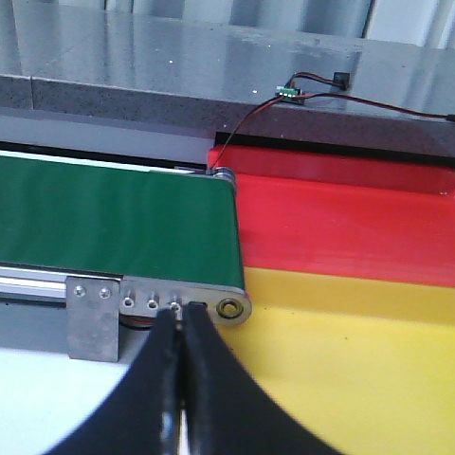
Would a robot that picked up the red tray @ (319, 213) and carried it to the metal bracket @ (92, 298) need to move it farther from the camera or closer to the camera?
Closer.
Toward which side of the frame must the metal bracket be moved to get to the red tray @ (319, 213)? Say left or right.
Right.
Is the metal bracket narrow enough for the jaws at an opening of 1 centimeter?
No.
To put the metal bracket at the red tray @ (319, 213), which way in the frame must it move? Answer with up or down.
Up.
